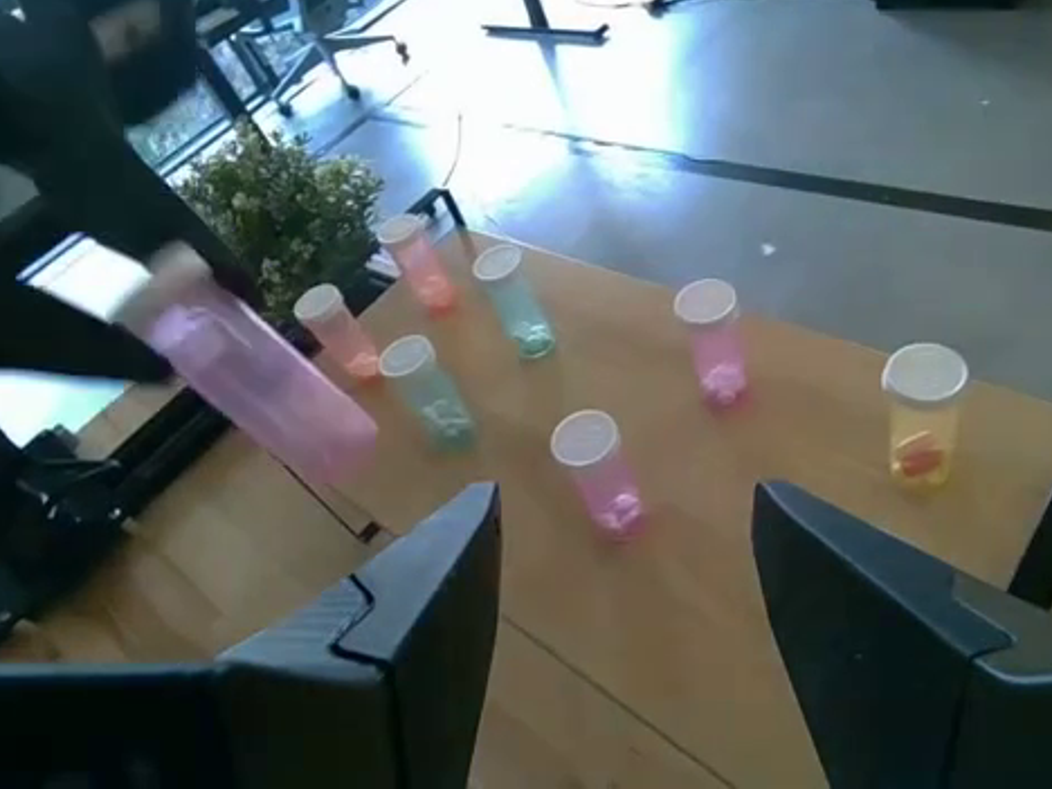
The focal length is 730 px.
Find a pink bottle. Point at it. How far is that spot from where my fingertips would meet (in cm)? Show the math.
Where the fingertips would meet: pixel (640, 507), depth ≈ 10.9 cm
Pink bottle: pixel (192, 320), depth ≈ 15.8 cm
Forward = object depth − fingertip depth = 15.8 − 10.9 = 4.9 cm
Right of the fingertips ≈ -9.3 cm
Down from the fingertips ≈ -3.2 cm
Distance = √(forward² + right² + down²) = √(4.9² + (-9.3)² + (-3.2)²) = 11.0 cm
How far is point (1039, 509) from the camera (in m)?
0.27
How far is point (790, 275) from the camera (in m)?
1.78
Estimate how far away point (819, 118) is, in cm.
216.6
